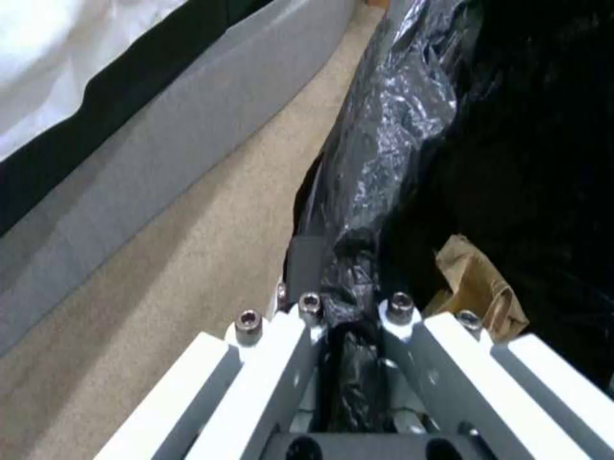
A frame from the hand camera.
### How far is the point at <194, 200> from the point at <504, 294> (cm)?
55.6 cm

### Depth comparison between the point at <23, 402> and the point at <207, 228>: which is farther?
The point at <207, 228>

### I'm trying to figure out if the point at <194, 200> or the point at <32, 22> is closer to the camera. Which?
The point at <32, 22>

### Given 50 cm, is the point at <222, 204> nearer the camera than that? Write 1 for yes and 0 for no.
0

